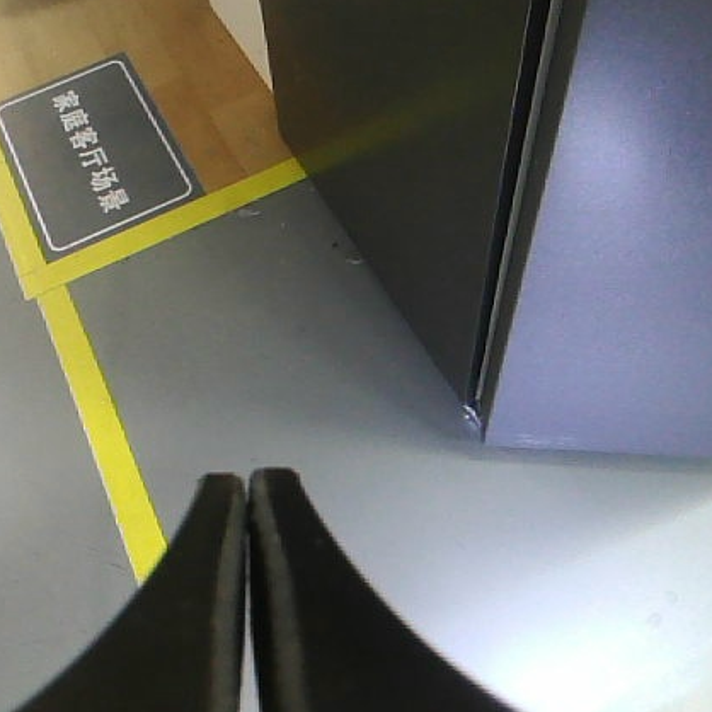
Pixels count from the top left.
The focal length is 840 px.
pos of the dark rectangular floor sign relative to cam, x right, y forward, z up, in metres (-0.257, 1.525, 0.267)
